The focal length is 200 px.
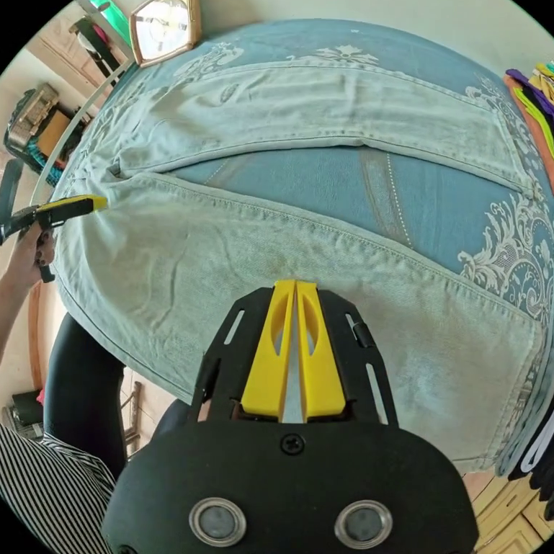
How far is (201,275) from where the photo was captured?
231 mm

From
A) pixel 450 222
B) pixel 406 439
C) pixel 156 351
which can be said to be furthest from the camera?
pixel 156 351

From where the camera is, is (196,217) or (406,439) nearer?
(406,439)

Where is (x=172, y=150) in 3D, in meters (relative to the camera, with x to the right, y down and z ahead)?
(-0.177, -0.211, 0.282)

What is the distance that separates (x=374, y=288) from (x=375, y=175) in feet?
0.438

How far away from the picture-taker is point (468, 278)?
0.519ft

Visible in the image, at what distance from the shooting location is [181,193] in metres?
0.263

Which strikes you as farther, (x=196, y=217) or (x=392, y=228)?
(x=196, y=217)

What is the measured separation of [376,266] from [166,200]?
0.295m

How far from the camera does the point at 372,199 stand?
19.9 centimetres

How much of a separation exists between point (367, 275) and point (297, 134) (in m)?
0.202

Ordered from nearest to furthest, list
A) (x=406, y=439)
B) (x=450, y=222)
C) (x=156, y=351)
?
(x=406, y=439)
(x=450, y=222)
(x=156, y=351)

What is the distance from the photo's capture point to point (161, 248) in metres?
0.255

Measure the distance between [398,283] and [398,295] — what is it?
0.012 metres

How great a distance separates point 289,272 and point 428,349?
15.9cm

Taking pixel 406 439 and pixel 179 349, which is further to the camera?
pixel 179 349

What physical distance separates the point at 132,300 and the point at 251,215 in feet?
0.685

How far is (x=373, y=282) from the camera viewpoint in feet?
0.585

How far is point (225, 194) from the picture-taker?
24.0 cm

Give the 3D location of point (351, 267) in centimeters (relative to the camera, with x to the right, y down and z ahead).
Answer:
(7.1, -1.0, 18.6)

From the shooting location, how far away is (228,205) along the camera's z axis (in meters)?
0.235

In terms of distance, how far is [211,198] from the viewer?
0.245 metres

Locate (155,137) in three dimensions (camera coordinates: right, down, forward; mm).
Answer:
(-232, -261, 295)
